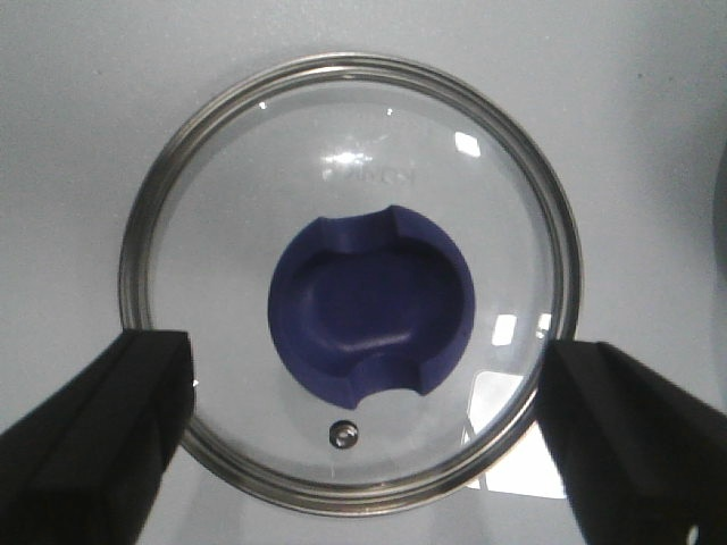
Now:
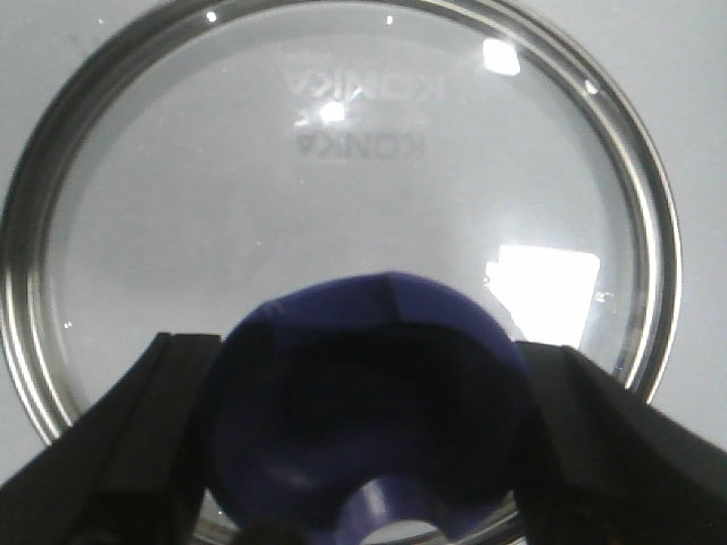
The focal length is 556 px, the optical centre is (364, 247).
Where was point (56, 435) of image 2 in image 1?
hidden
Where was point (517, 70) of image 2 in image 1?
[481, 131]
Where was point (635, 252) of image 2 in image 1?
[566, 257]
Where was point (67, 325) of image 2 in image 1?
[167, 286]
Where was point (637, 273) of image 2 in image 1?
[568, 272]
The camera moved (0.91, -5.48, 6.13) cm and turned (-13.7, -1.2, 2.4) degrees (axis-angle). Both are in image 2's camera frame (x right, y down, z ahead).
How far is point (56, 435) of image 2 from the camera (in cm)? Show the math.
In image 1: hidden, so can't triangulate
Estimated depth ≈ 15.1 cm
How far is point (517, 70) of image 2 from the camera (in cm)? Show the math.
In image 1: (481, 131)
Lens distortion: small
With the camera's turn undone = (481, 131) rotated by (13.7, 1.2, -2.4) degrees = (495, -25)
Parallax in y = -25 − 70 = -95 px
Pixels from centre = -25 − 247 = -272 px
Depth = (focal length × move down − pixels from centre × move ahead) / parallax = (556 × (-5.48) − (-272) × 6.13) / (-95) = (-3046.88 − (-1667.36)) / (-95) = -1379.52 / (-95) = 14.5 cm
